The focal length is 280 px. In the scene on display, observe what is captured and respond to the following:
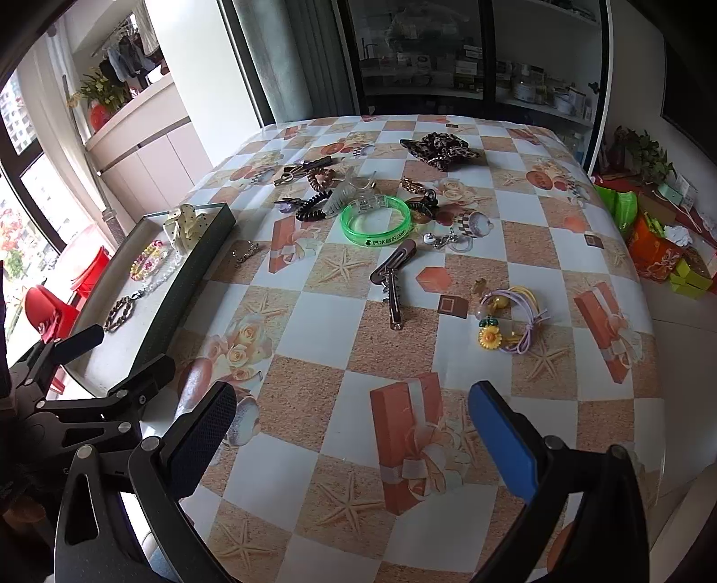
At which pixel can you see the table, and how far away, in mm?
(314, 449), 175 mm

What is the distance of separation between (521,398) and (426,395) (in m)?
0.07

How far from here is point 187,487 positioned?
6.3cm

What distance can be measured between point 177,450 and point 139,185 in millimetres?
1671

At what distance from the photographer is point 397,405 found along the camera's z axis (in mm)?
184

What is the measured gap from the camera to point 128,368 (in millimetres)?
235

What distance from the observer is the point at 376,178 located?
1.150 ft

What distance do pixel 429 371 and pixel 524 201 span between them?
254 mm

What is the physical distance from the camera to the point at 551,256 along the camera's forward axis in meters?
0.23

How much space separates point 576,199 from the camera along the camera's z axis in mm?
257

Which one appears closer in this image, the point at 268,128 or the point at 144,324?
the point at 144,324

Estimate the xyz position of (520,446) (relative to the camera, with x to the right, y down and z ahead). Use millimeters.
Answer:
(50, 42, 63)

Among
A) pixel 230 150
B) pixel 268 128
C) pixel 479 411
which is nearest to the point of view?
pixel 479 411

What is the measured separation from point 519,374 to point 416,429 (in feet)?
0.29

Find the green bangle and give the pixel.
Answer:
(375, 220)

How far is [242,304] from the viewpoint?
0.861 ft

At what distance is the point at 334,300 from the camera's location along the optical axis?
0.805 ft

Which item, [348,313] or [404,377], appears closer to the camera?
[404,377]

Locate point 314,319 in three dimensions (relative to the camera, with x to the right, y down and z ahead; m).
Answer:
(-0.032, 0.011, 0.237)
